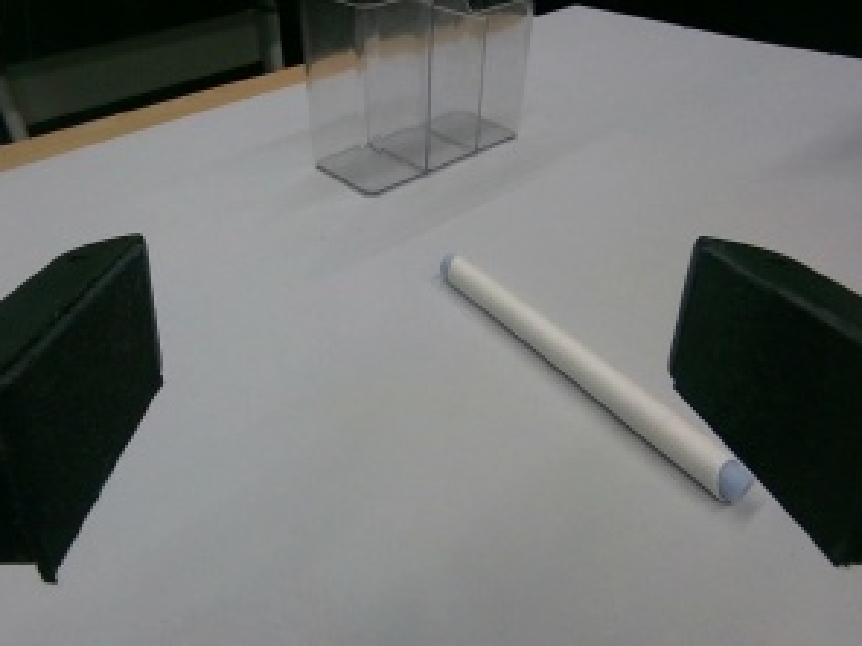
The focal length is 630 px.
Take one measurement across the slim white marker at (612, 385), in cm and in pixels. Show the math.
Physical size ≈ 14.3 cm
Edges: (450, 256), (743, 491)
Size in the image = sqrt((743 - 450)^2 + (491 - 256)^2) = 376 px
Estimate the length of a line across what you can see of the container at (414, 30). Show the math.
Physical size ≈ 13.1 cm
Edges: (311, 95), (525, 53)
Size in the image = sqrt((525 - 311)^2 + (95 - 53)^2) = 218 px
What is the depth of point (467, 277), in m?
0.276
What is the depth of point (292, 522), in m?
0.196
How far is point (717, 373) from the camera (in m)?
0.091
